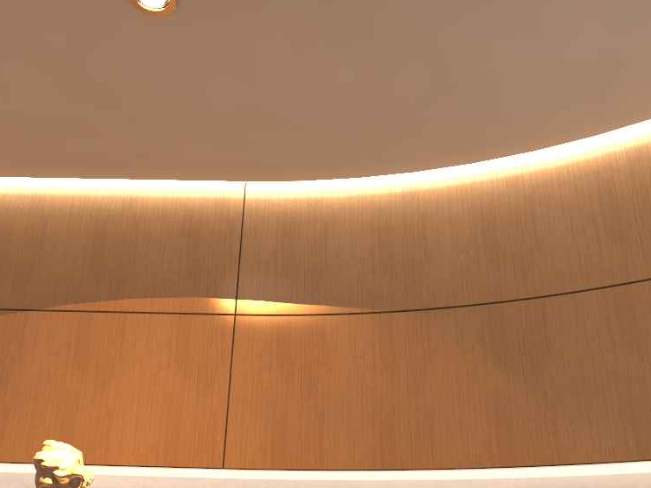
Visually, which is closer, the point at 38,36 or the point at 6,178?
the point at 38,36

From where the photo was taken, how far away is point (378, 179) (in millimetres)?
4140

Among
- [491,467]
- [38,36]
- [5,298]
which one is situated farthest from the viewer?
[5,298]

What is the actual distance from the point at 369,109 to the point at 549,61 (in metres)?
0.80

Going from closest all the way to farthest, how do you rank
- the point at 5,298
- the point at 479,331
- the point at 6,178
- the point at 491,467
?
1. the point at 491,467
2. the point at 479,331
3. the point at 5,298
4. the point at 6,178

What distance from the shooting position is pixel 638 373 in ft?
10.7

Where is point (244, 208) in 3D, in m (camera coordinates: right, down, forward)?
(-0.43, -0.19, 4.16)

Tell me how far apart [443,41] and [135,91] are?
1.36 metres

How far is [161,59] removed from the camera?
3188 mm

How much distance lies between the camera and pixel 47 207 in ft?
13.7

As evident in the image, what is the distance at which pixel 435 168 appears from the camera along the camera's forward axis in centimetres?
395

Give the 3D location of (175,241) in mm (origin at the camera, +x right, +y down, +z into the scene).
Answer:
(-789, -14, 4084)

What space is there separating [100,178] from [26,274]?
0.63 meters

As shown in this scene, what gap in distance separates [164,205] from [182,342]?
0.78 m

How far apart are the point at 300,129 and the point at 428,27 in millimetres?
897

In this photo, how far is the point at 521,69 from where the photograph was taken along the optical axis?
3200 mm

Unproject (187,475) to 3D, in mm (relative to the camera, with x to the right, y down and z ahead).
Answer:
(-637, 1062, 3596)

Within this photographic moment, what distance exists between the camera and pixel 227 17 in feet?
9.68

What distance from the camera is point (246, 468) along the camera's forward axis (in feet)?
11.8

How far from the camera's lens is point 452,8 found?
2.88 metres

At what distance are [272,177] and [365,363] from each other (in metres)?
1.09

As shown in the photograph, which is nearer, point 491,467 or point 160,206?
point 491,467

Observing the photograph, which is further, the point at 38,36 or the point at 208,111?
the point at 208,111
